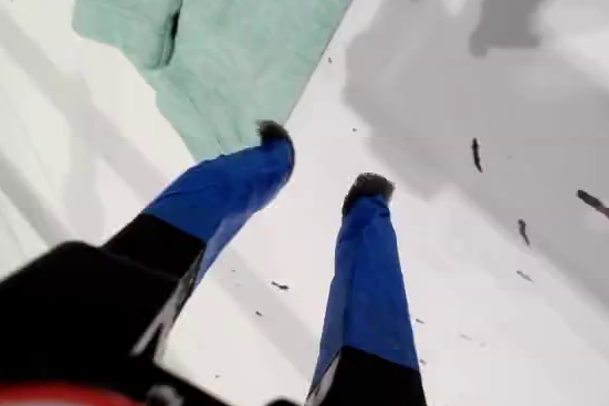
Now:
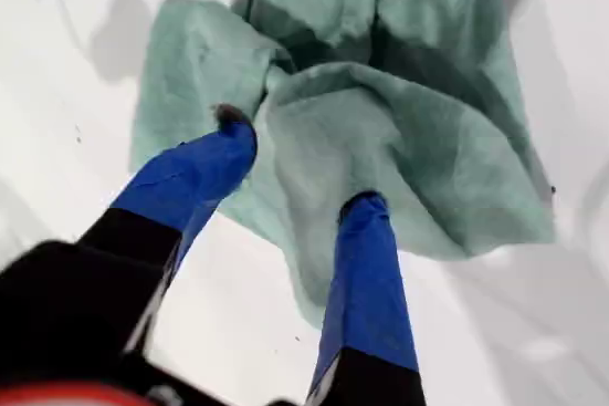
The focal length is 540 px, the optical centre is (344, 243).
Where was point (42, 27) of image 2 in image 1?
out of view
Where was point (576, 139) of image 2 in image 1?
out of view
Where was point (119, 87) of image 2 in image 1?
out of view
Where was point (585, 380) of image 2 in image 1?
out of view
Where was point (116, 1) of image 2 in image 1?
out of view
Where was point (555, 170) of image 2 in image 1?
out of view
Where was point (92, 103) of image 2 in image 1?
out of view
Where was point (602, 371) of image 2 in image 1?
out of view
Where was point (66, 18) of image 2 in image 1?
out of view
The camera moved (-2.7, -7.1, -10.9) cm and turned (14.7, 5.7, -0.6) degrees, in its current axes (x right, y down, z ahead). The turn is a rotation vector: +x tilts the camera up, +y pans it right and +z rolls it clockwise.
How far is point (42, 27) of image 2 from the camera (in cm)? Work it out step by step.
In image 1: out of view, so can't triangulate
Depth ≈ 45.2 cm
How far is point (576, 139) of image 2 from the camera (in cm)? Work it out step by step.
In image 1: out of view, so can't triangulate
Depth ≈ 24.2 cm
